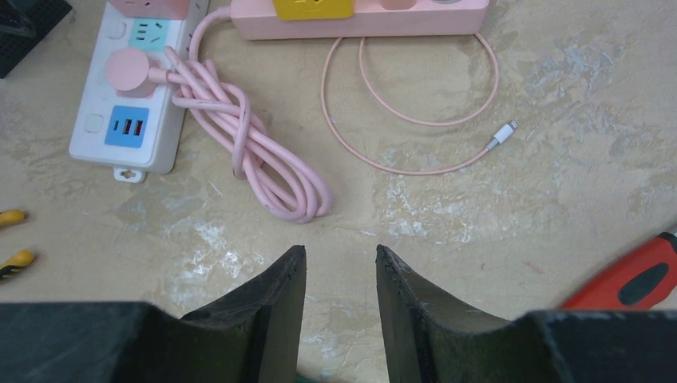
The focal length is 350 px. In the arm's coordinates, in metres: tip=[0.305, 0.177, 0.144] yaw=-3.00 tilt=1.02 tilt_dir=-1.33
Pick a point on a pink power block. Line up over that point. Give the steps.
Pink power block: pixel (441, 17)
Going straight down, the gripper lands at: (368, 261)
Gap right in the image: about 0.061 m
Gap up in the image: about 0.177 m
Image right, in the arm's axes = (cos(yaw), sin(yaw)) = (cos(-3.00), sin(-3.00)) = (-0.990, -0.141)
Image up, in the arm's axes = (-sin(yaw), cos(yaw)) = (0.141, -0.990)
Move = gap right * image right + gap up * image up = 0.061 * (-0.990, -0.141) + 0.177 * (0.141, -0.990) = (-0.035, -0.184) m
Goal = tip + move = (0.305, 0.177) + (-0.035, -0.184) = (0.270, -0.007) m
Distance to move = sqrt((-0.035)^2 + (-0.184)^2) = 0.187 m
Lined up before moving (within 0.02 m)? 0.187 >= 0.02, so no
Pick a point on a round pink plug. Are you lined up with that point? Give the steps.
Round pink plug: pixel (128, 65)
Going straight down, the gripper lands at: (368, 261)
Gap right in the image: about -0.181 m
Gap up in the image: about 0.150 m
Image right, in the arm's axes = (cos(yaw), sin(yaw)) = (cos(-3.00), sin(-3.00)) = (-0.990, -0.141)
Image up, in the arm's axes = (-sin(yaw), cos(yaw)) = (0.141, -0.990)
Move = gap right * image right + gap up * image up = -0.181 * (-0.990, -0.141) + 0.150 * (0.141, -0.990) = (0.200, -0.123) m
Goal = tip + move = (0.305, 0.177) + (0.200, -0.123) = (0.505, 0.054) m
Distance to move = sqrt(0.200^2 + (-0.123)^2) = 0.235 m
Lined up (within 0.02 m)? 0.235 >= 0.02, so no
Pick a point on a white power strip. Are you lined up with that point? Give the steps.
White power strip: pixel (128, 128)
Going straight down, the gripper lands at: (368, 261)
Gap right in the image: about -0.195 m
Gap up in the image: about 0.108 m
Image right, in the arm's axes = (cos(yaw), sin(yaw)) = (cos(-3.00), sin(-3.00)) = (-0.990, -0.141)
Image up, in the arm's axes = (-sin(yaw), cos(yaw)) = (0.141, -0.990)
Move = gap right * image right + gap up * image up = -0.195 * (-0.990, -0.141) + 0.108 * (0.141, -0.990) = (0.208, -0.079) m
Goal = tip + move = (0.305, 0.177) + (0.208, -0.079) = (0.513, 0.098) m
Distance to move = sqrt(0.208^2 + (-0.079)^2) = 0.222 m
Lined up (within 0.02 m)? 0.222 >= 0.02, so no
